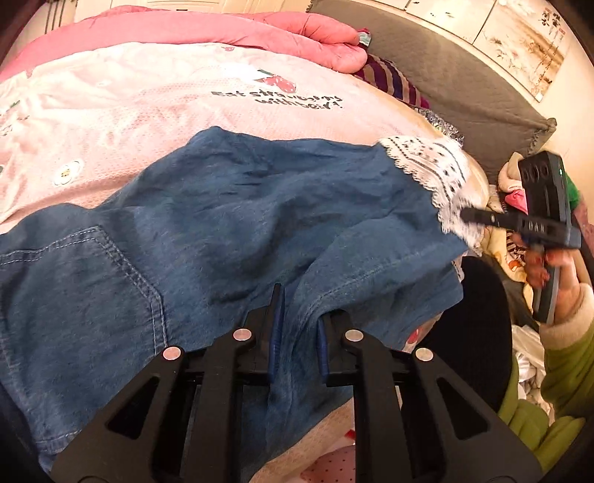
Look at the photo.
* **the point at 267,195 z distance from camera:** 15.0 centimeters
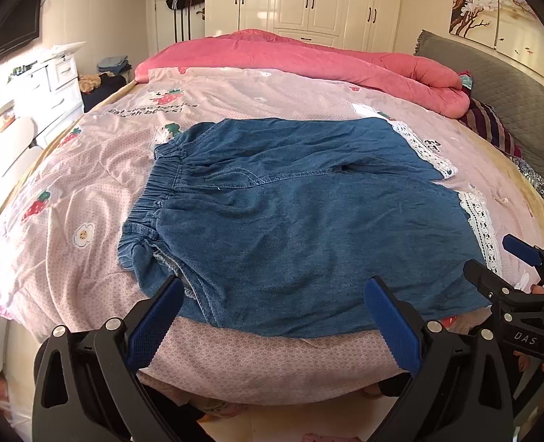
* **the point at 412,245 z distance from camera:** 21.0 centimeters
